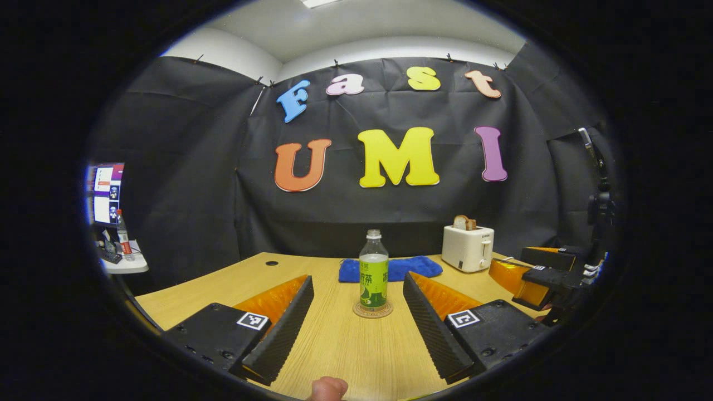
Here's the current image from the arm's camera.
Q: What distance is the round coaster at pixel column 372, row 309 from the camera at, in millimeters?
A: 302 mm.
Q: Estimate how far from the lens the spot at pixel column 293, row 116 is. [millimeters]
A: 856 mm.
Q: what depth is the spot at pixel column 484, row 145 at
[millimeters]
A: 649 mm.
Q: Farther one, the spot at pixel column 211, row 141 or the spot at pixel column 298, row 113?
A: The spot at pixel column 298, row 113.
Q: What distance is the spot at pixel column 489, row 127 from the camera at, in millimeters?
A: 638 mm.
